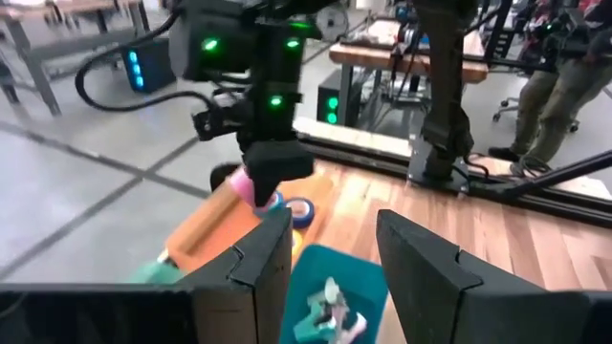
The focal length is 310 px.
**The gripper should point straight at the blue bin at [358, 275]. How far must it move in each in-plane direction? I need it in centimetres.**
6.1 centimeters right, 23.3 centimeters down

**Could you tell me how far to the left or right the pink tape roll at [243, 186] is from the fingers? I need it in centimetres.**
9.2 centimeters left

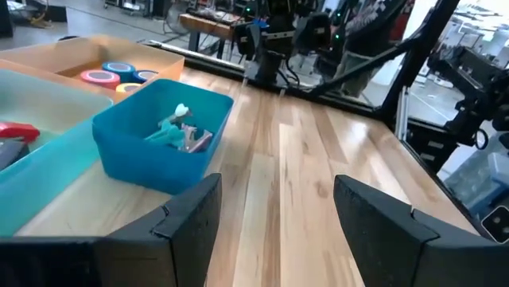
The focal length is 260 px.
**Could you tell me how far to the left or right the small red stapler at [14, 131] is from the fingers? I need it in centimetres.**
28.4 centimeters left

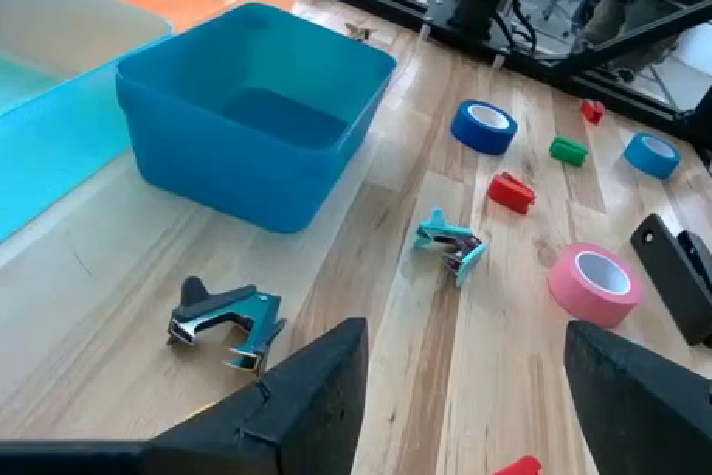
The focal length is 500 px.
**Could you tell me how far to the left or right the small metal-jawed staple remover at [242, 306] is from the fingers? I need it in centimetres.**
9.9 centimeters left

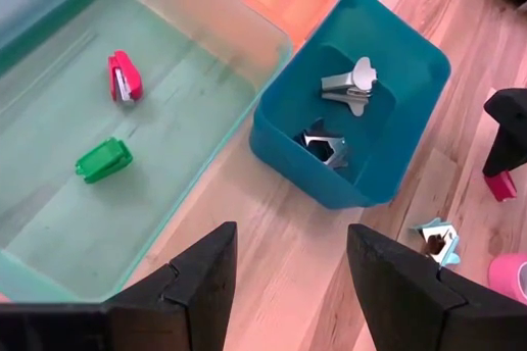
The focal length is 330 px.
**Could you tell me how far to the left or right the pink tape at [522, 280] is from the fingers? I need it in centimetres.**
24.9 centimeters right

